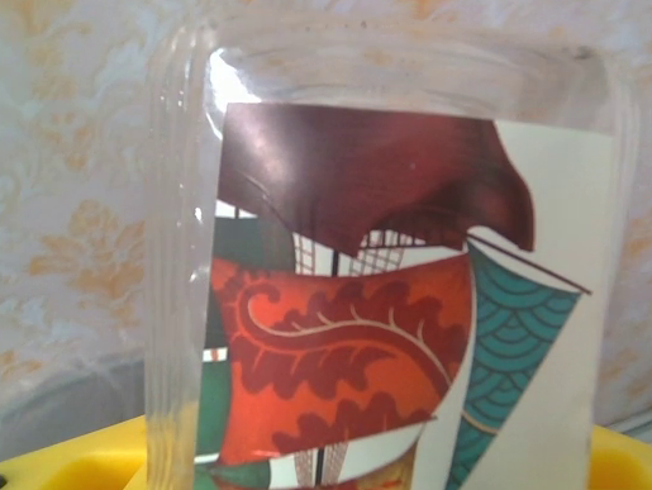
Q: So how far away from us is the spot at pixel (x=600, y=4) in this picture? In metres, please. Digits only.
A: 0.225
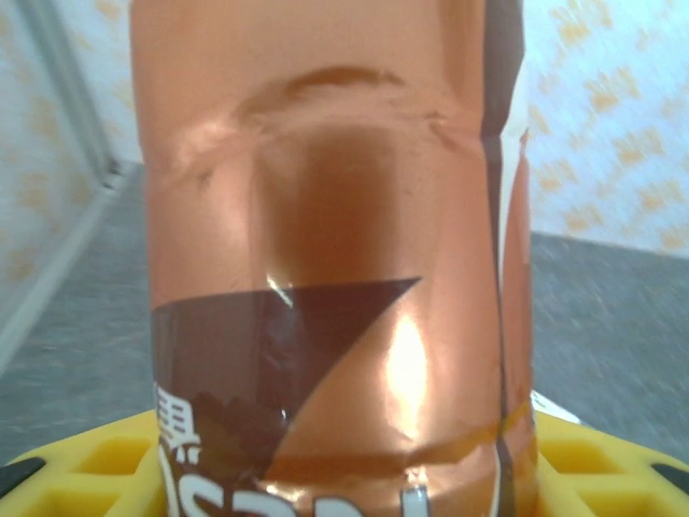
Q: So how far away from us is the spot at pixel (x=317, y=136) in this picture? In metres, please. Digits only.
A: 0.058
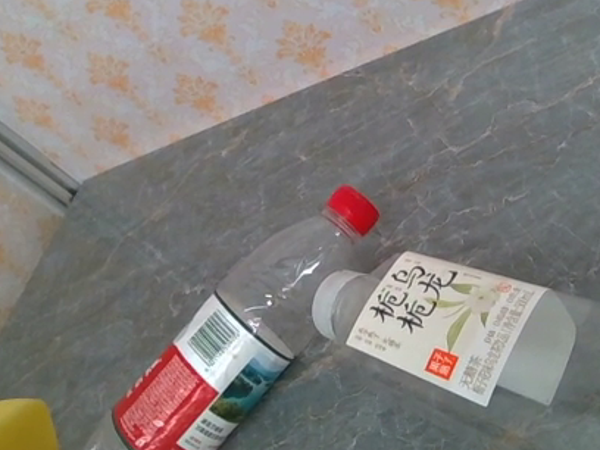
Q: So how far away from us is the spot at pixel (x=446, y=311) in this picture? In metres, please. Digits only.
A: 0.251
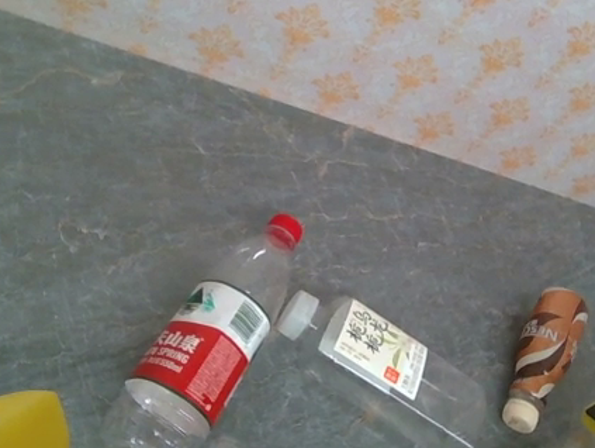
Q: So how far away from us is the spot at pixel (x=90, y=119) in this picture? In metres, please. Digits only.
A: 0.512
